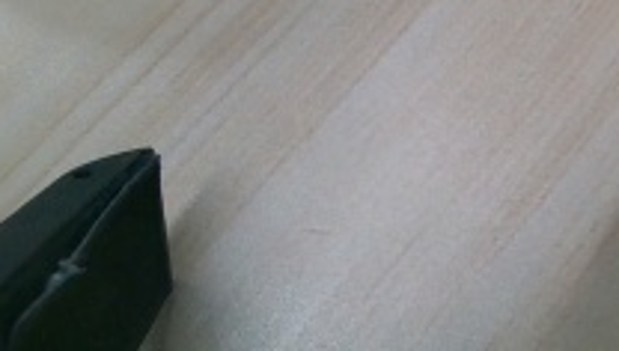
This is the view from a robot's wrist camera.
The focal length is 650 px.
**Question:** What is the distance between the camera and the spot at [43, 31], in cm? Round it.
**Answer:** Looks like 13 centimetres.

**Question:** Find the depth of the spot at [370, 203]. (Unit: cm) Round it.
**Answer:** 11 centimetres, roughly.

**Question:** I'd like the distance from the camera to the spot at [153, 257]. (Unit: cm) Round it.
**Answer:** 9 centimetres.

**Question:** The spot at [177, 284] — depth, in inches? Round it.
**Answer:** Estimated at 4 inches.

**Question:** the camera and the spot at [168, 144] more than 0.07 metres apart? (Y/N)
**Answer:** Y

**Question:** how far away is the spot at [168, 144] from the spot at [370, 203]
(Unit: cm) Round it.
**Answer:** My estimate is 4 centimetres.

